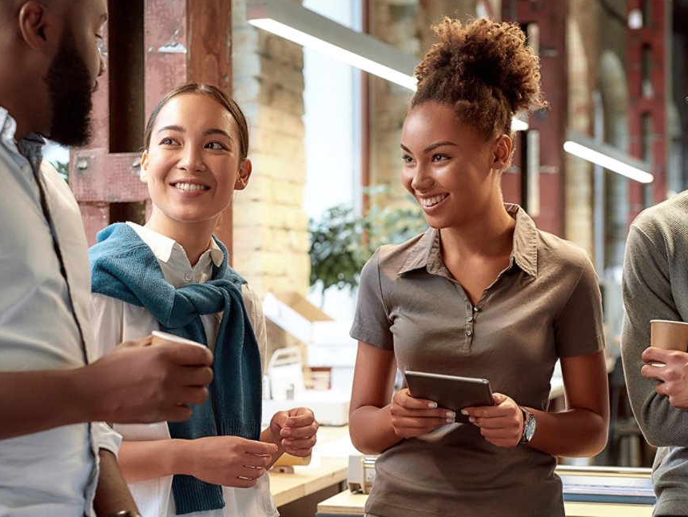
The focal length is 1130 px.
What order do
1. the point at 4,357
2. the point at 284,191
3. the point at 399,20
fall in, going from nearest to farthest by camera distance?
the point at 4,357
the point at 284,191
the point at 399,20

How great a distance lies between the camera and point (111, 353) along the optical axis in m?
1.26

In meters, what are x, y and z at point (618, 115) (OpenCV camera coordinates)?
(4.01, -2.09, 16.49)

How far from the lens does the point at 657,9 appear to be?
1659 centimetres

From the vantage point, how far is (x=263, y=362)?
215 centimetres

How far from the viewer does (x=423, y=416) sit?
1883 millimetres

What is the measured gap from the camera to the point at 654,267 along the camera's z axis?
2022mm

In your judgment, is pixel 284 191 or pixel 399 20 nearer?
pixel 284 191

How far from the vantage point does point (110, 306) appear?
186cm

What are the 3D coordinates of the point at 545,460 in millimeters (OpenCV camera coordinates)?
(353, 353, 1981)

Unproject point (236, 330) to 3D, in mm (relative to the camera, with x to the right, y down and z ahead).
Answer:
(-192, 127, 2002)

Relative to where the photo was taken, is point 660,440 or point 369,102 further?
point 369,102

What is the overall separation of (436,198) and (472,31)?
0.33 meters

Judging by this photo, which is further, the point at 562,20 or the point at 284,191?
the point at 562,20

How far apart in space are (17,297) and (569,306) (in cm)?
105

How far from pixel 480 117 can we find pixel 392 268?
0.32 m

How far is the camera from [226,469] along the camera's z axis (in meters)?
1.79

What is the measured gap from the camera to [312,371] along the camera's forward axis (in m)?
6.11

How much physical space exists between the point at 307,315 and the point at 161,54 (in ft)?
10.2

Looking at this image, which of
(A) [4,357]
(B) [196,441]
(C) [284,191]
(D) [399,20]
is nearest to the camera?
(A) [4,357]

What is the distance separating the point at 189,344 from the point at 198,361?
0.8 inches

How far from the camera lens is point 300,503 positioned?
372 centimetres

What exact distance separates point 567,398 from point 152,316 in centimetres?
76
